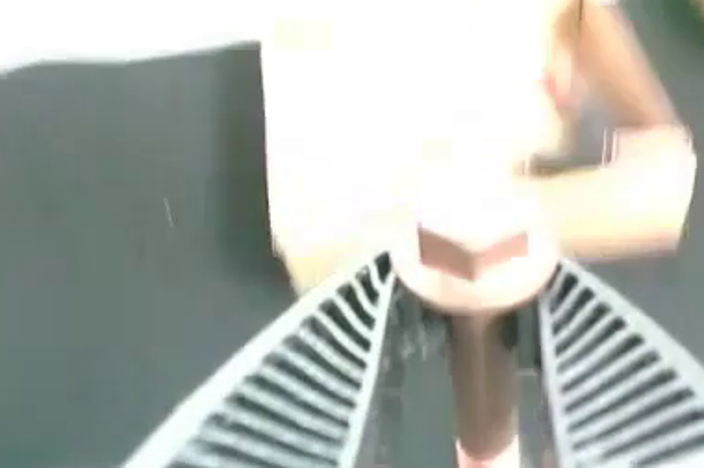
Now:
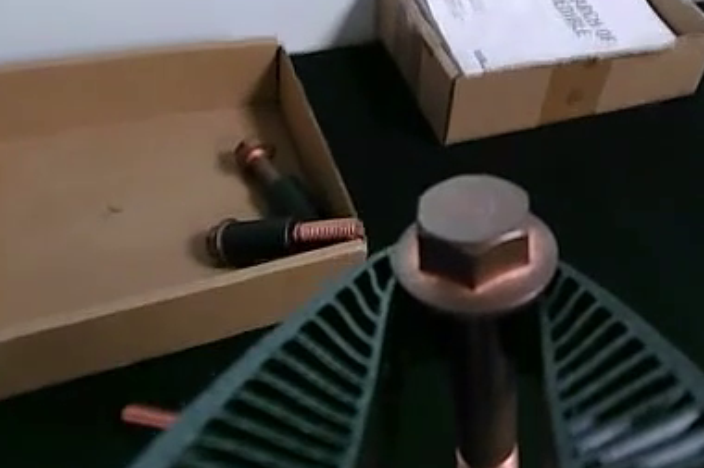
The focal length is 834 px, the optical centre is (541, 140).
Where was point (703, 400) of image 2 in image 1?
on the gripper
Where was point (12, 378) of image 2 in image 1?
hidden
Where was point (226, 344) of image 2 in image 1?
hidden
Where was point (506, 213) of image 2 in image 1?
moved
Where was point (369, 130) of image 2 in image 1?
[676, 72]
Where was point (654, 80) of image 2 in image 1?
out of view
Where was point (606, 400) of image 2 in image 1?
on the gripper
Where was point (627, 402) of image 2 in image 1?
on the gripper
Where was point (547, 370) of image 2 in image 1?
on the gripper
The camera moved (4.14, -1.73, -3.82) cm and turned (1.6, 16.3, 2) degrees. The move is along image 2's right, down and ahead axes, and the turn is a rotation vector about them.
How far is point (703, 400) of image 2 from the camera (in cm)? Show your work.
Same point in image 1: it moves with the camera, so can't triangulate
Depth ~ 9.2 cm
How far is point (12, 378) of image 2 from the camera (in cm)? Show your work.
Same point in image 1: hidden, so can't triangulate
Depth ~ 31.0 cm
